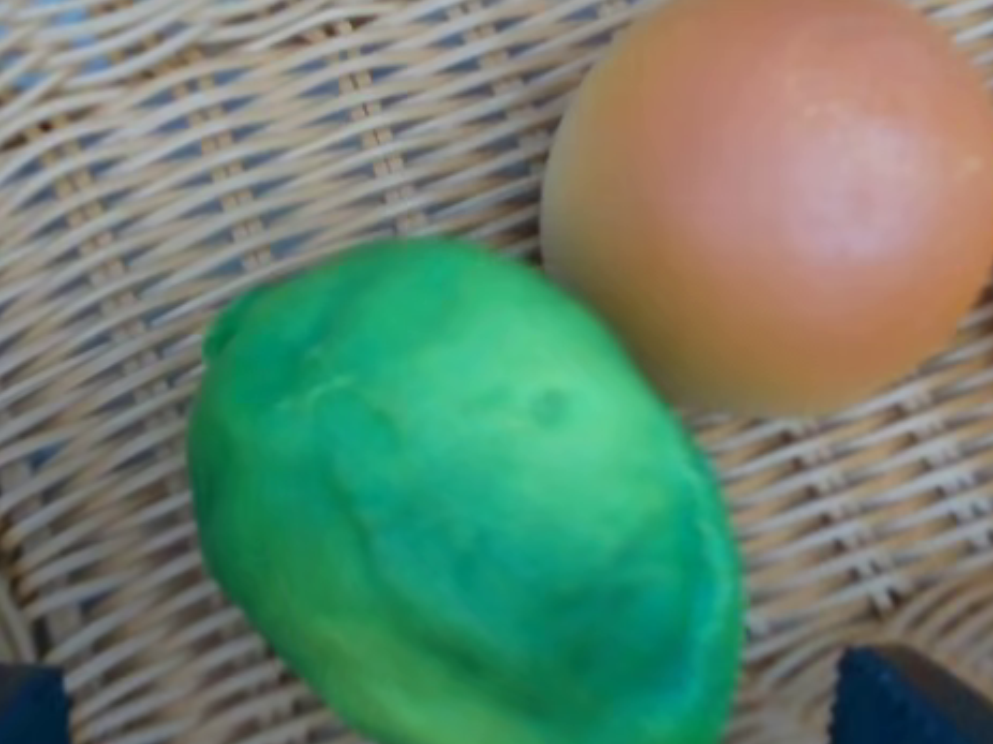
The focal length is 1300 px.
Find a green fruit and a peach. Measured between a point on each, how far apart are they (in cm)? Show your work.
Green fruit: pixel (464, 519), depth ≈ 14.3 cm
Peach: pixel (777, 187), depth ≈ 17.2 cm
Difference across the image ≈ 5.9 cm
Depth difference = 17.2 - 14.3 = 2.9 cm
Straight-line distance = sqrt(difference across the image^2 + depth difference^2) = sqrt(5.9^2 + 2.9^2) = 6.6 cm
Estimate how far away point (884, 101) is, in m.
0.17
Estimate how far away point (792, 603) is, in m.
0.21
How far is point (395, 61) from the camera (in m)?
0.22
